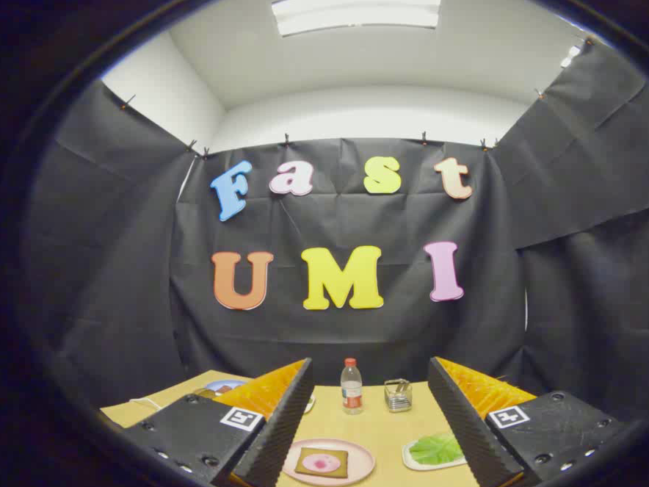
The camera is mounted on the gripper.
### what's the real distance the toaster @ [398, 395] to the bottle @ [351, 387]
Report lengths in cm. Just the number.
14.8

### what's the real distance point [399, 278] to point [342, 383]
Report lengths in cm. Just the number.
60.2

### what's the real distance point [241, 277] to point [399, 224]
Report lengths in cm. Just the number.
81.0

